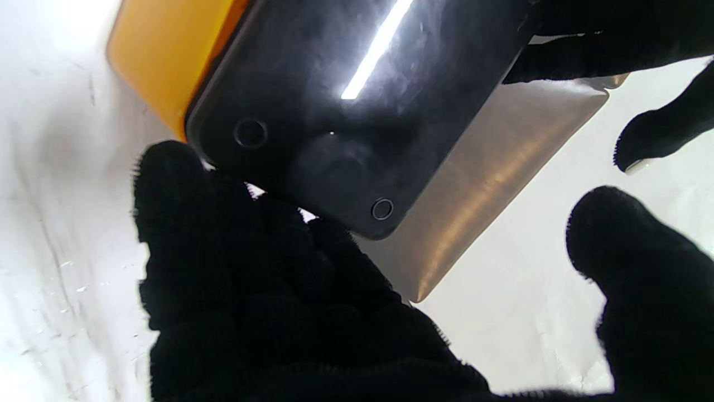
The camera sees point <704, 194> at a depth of 0.34 m.
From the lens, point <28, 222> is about 0.16 m away.
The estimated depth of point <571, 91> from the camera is 0.41 m.
